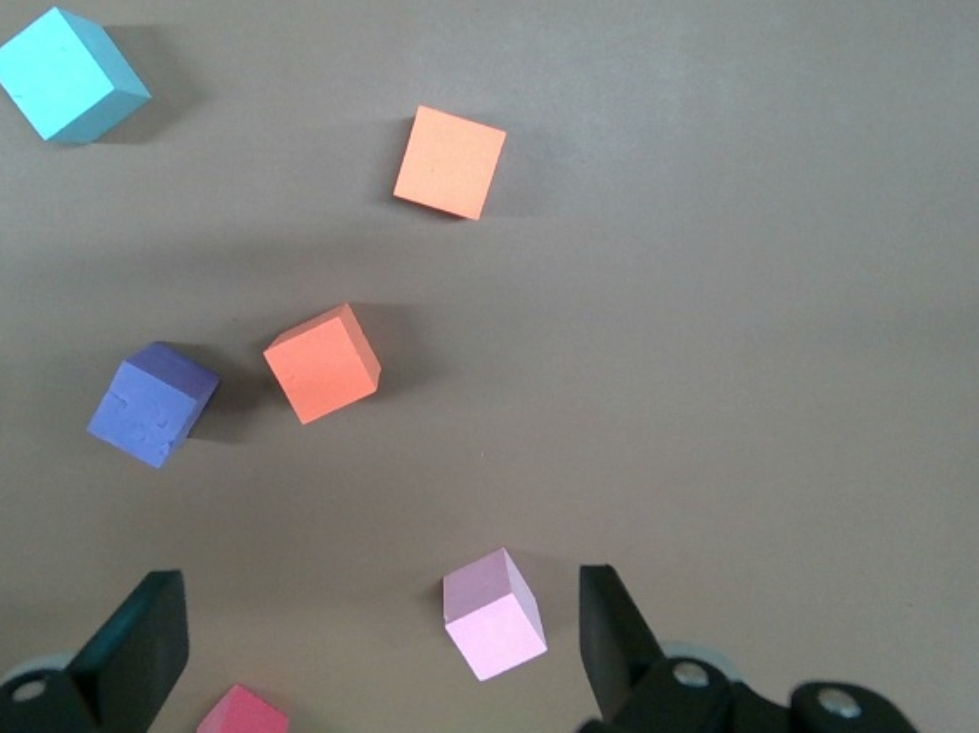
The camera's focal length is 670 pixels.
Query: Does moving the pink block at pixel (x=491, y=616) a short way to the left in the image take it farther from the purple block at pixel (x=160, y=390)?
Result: No.
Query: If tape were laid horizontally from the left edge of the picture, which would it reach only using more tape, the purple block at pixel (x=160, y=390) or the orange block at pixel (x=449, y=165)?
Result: The orange block.
